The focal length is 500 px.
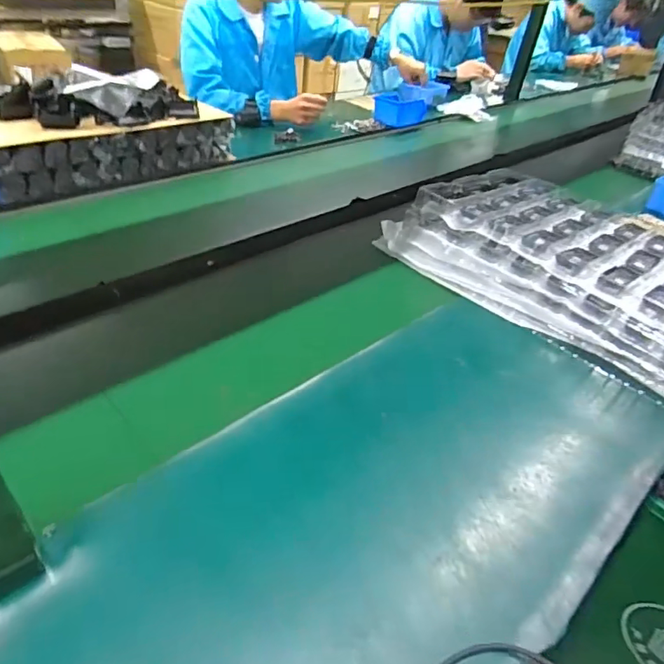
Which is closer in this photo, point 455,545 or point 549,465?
point 455,545

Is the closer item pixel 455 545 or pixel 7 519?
pixel 7 519

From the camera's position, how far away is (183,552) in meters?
0.419

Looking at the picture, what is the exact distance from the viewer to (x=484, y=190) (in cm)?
92.4

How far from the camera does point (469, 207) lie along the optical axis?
0.862 metres

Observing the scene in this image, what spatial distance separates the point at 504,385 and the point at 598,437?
123mm

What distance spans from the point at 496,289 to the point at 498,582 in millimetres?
455

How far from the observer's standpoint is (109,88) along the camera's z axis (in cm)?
93.2

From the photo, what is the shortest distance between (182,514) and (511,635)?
293mm

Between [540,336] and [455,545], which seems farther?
[540,336]

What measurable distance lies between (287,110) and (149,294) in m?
0.808

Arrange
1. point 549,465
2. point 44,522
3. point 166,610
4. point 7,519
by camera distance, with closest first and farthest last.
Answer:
point 7,519
point 166,610
point 44,522
point 549,465

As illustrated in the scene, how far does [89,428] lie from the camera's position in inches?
20.45

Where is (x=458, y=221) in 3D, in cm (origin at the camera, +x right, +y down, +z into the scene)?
(20.7, -18.2, 83.6)

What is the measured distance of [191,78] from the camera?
4.340 ft

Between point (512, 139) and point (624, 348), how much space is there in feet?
4.892

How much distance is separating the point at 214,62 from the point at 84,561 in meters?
1.324

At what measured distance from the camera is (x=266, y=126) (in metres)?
1.375

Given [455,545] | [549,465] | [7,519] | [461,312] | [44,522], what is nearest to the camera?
[7,519]

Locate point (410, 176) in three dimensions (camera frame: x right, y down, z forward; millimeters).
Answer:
(241, -480, 1572)

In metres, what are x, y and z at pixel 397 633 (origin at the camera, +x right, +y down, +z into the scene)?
(0.052, 0.240, 0.396)

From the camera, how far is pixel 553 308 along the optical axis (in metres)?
0.754

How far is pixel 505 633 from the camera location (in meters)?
0.401
